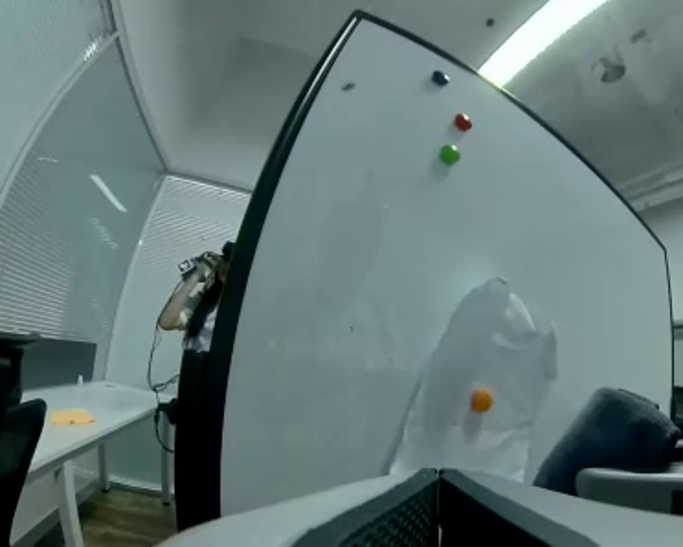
So how far away from us is the point at (281,369) in this picture? Use metres. Answer in a sentence.
That's 0.254 m.

What depth would a depth sensor at the camera report for the point at (470,435)? Use metres. Tell me briefly.
Maybe 0.264 m.

Depth comparison between the point at (676,327) and the point at (437,208): which is farther? Answer in a sentence.
The more distant is the point at (676,327).

